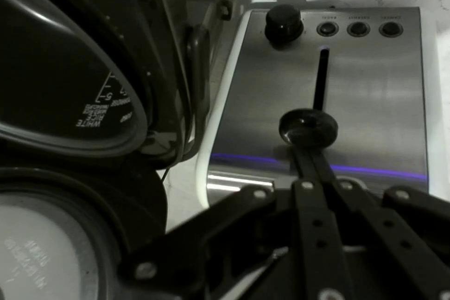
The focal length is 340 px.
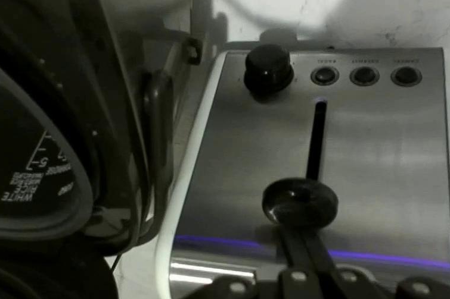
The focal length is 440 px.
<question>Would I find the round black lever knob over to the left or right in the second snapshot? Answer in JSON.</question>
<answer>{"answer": "right"}</answer>
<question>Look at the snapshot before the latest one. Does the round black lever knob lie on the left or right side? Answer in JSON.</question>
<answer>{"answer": "right"}</answer>
